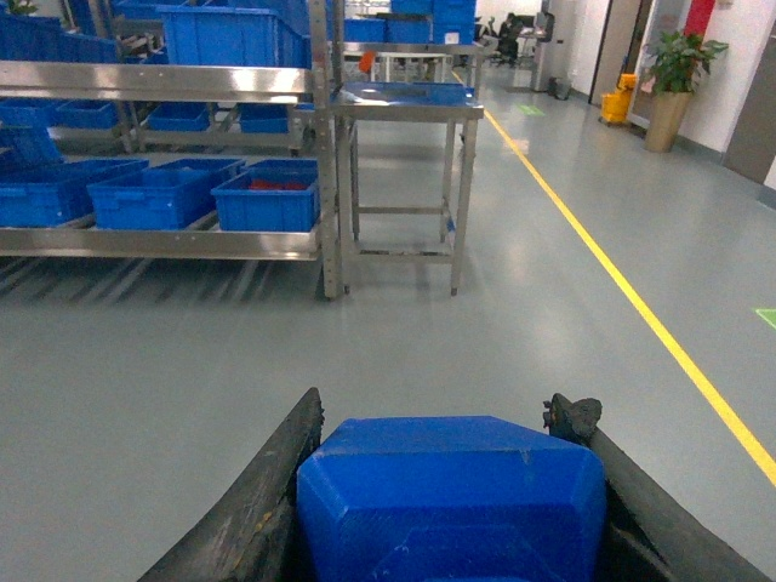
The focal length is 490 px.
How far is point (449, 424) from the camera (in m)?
0.08
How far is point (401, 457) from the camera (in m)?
0.07
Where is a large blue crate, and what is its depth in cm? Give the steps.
Pixel: (473, 497)
Edge pixels: (297, 499), (605, 499)
Span in pixels = 605 − 297 = 308 px
Actual span ≈ 4.3 cm
Distance from the camera = focal length × actual span ÷ span in pixels = 490 × 4.3 ÷ 308 = 6.8 cm
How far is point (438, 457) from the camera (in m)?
0.07
